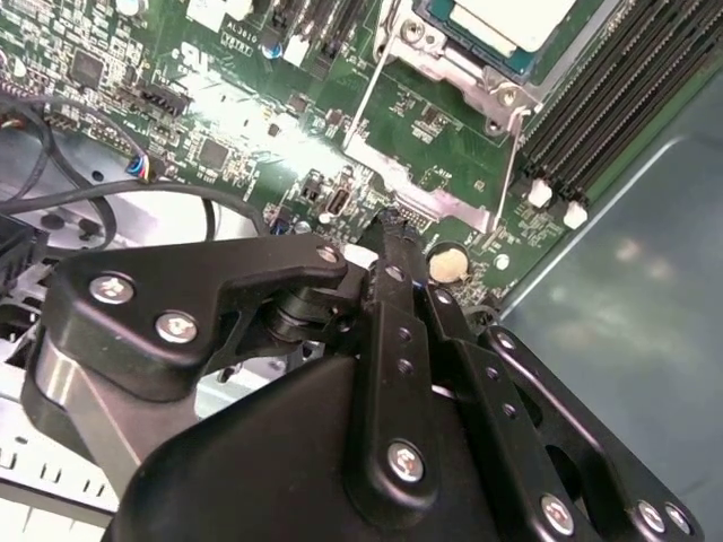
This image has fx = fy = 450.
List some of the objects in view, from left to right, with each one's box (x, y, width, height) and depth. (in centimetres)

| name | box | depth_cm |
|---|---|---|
| green circuit board | [0, 0, 567, 305] | 19.5 |
| black cable | [0, 95, 52, 105] | 18.9 |
| black cable | [14, 95, 133, 62] | 18.4 |
| black cable | [49, 133, 68, 126] | 20.4 |
| black cable | [201, 198, 16, 44] | 21.8 |
| black memory slot | [313, 0, 55, 78] | 17.0 |
| black cable | [462, 305, 37, 24] | 23.6 |
| black memory slot | [524, 0, 145, 160] | 18.4 |
| black memory slot | [543, 2, 178, 179] | 17.0 |
| black memory slot | [551, 2, 172, 181] | 16.9 |
| black memory slot | [576, 29, 147, 162] | 17.4 |

